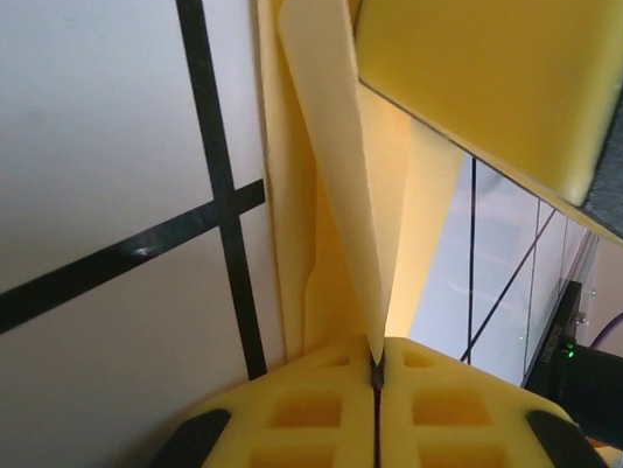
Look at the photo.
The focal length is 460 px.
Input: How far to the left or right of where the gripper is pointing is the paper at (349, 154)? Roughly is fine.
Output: left: 5mm
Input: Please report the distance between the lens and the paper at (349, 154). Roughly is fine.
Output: about 69mm
